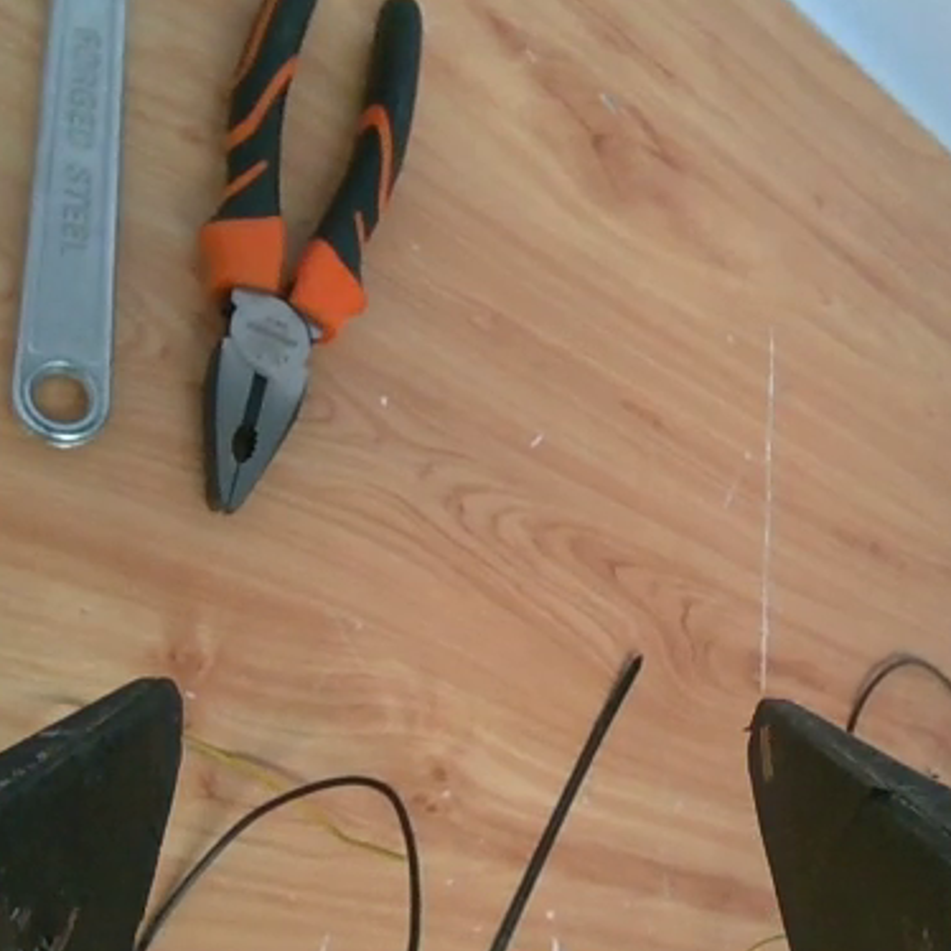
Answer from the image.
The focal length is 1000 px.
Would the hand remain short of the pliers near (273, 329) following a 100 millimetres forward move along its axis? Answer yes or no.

yes

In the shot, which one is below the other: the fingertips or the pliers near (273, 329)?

the fingertips

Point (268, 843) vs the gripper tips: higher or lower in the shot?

lower

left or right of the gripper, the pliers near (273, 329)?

left

